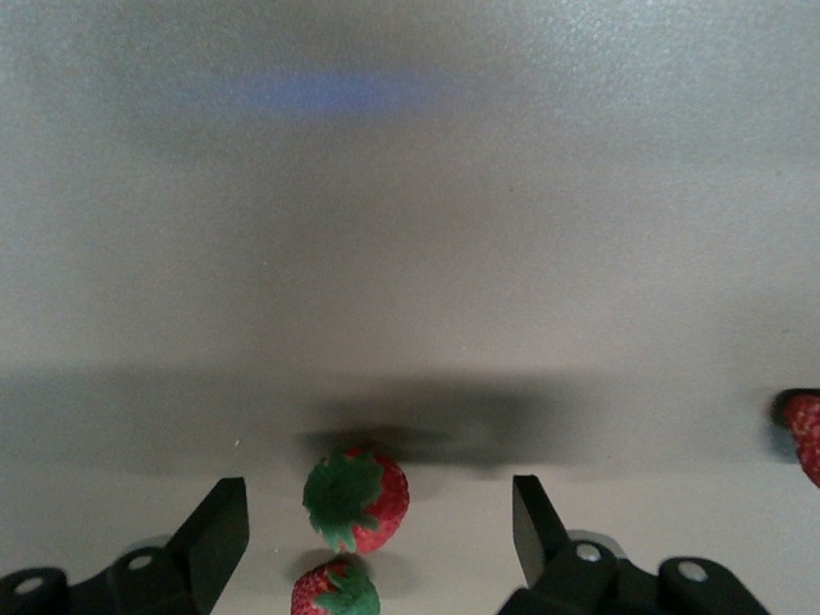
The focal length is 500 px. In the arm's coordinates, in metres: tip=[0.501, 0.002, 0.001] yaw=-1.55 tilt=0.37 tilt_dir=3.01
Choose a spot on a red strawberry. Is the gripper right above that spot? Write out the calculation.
Red strawberry: pixel (354, 499)
Where the gripper would land: (380, 489)
Error right in the image: about -0.007 m
Error up in the image: about 0.008 m (as if seen from straight overhead; perspective puts the point's pixel below the landing spot)
Image right, in the arm's axes = (cos(yaw), sin(yaw)) = (cos(-1.55), sin(-1.55)) = (0.021, -1.000)
Image up, in the arm's axes = (-sin(yaw), cos(yaw)) = (1.000, 0.021)
Move = error right * image right + error up * image up = -0.007 * (0.021, -1.000) + 0.008 * (1.000, 0.021) = (0.008, 0.007) m
New position = tip + move = (0.501, 0.002) + (0.008, 0.007) = (0.509, 0.009) m
Distance to move = sqrt(0.008^2 + 0.007^2) = 0.011 m
Lined up (within 0.02 m)? 0.011 < 0.02, so yes
